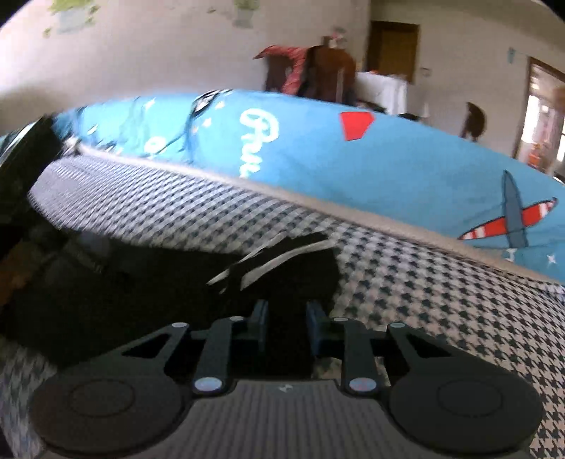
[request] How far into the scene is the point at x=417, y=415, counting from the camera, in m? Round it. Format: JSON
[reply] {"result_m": 0.04}
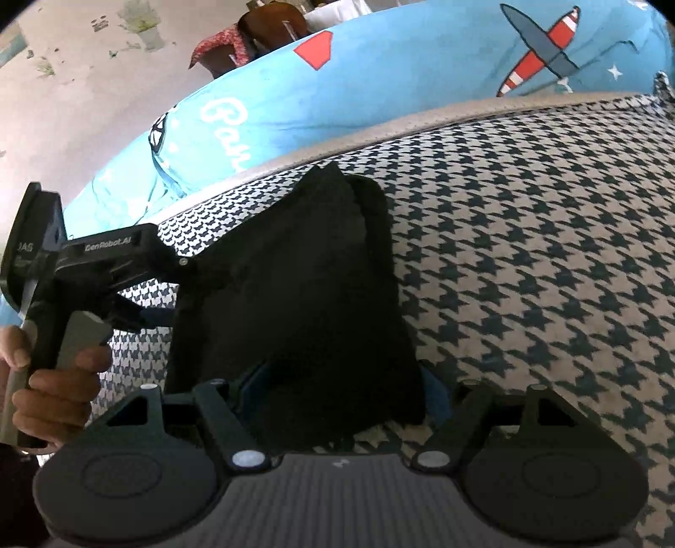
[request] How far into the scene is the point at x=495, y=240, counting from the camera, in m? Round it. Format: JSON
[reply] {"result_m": 0.19}
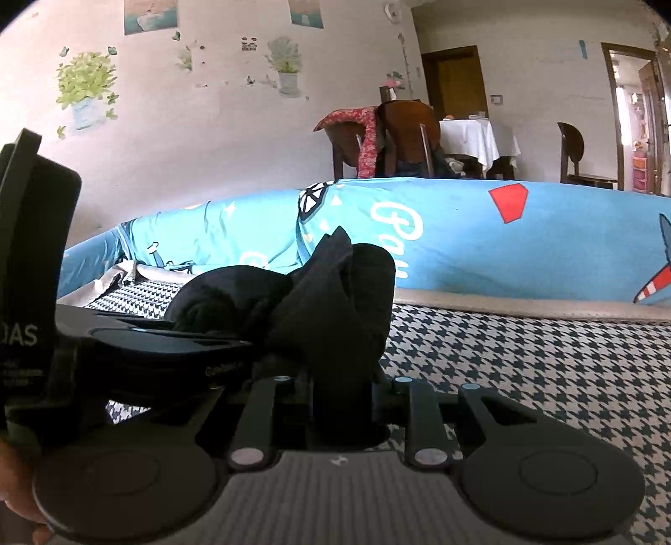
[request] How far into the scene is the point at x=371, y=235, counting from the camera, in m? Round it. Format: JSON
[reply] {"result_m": 0.49}
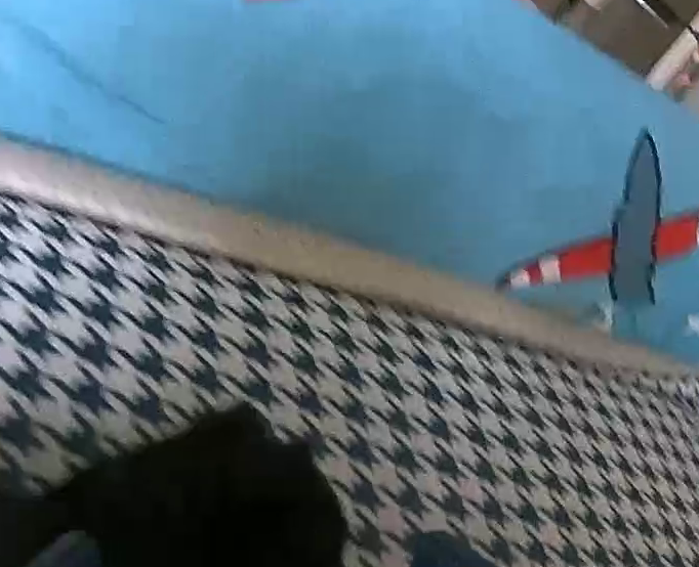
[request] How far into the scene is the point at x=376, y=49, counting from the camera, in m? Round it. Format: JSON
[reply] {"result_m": 0.39}
